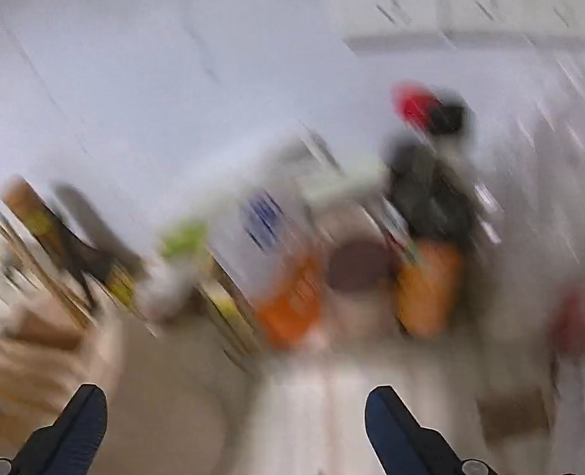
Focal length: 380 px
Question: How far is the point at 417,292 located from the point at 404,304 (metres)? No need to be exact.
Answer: It's about 0.02 metres.

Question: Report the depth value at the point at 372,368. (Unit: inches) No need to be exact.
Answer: Looks like 14 inches.

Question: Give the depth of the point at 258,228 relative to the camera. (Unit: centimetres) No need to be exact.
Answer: 28 centimetres or so.

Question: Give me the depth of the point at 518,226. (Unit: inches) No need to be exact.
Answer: It's about 11 inches away.

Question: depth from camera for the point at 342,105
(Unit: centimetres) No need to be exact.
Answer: Its depth is about 28 centimetres.

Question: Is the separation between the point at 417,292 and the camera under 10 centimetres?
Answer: no

